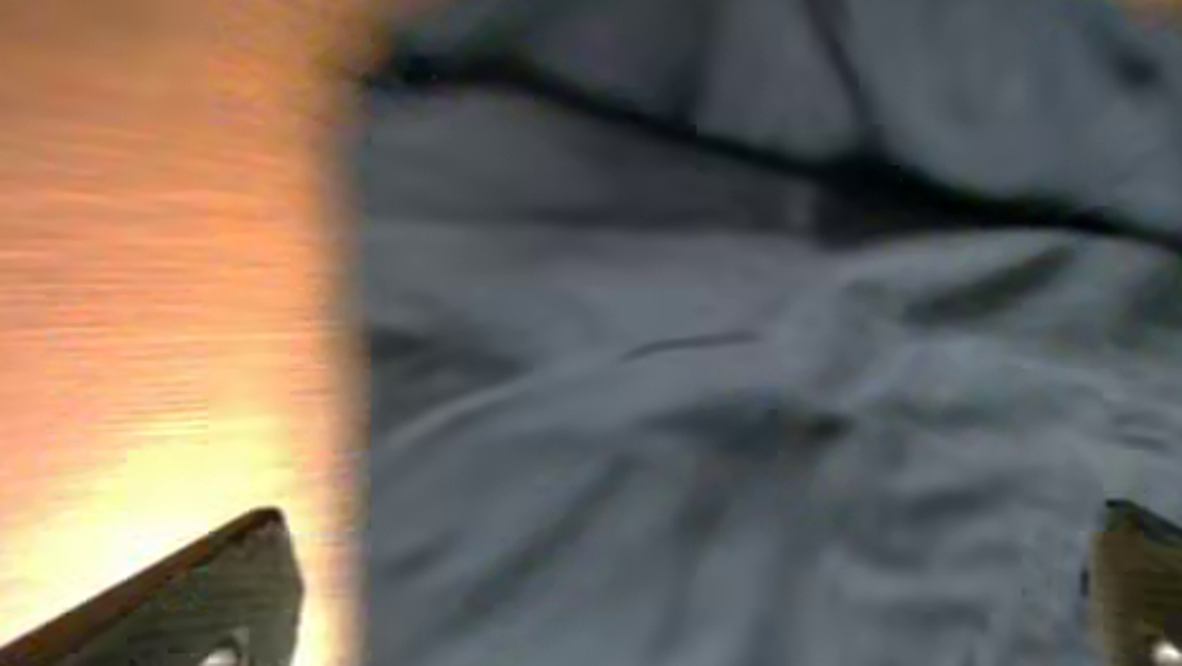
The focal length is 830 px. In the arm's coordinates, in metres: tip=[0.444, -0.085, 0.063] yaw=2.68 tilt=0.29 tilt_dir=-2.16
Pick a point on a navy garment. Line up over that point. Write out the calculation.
Navy garment: at (885, 255)
Spot straight below the gripper: (682, 356)
Gap right in the image ≈ 0.042 m
Gap up in the image ≈ 0.022 m
Image right, in the arm's axes = (cos(yaw), sin(yaw)) = (cos(2.68), sin(2.68)) = (-0.895, 0.445)
Image up, in the arm's axes = (-sin(yaw), cos(yaw)) = (-0.445, -0.895)
Move = gap right × image right + gap up × image up = 0.042 × (-0.895, 0.445) + 0.022 × (-0.445, -0.895) = (-0.047, -0.001) m
New position = tip + move = (0.444, -0.085) + (-0.047, -0.001) = (0.397, -0.086) m
Length of the move = √((-0.047)² + (-0.001)²) = 0.047 m
Lined up before moving (within 0.02 m)? 0.047 ≥ 0.02, so no
